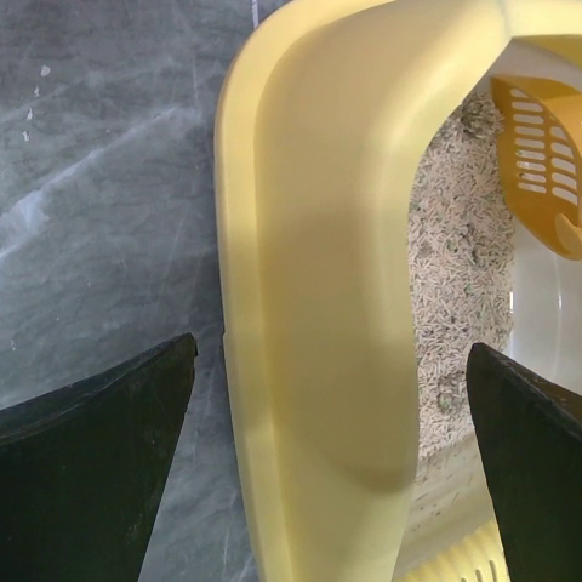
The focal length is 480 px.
| the scoop depth | 25.8 centimeters |
| sideways move to the scoop | right: 11.9 centimeters |
| claw tip to the litter box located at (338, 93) distance | 7.7 centimeters |
